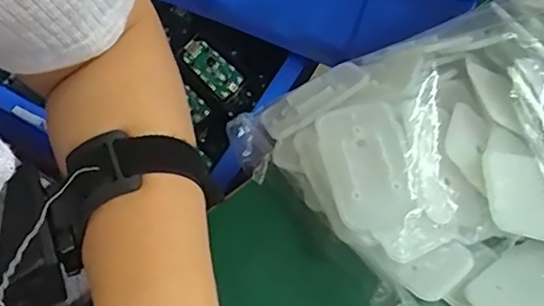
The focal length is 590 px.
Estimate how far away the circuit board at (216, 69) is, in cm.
59.8
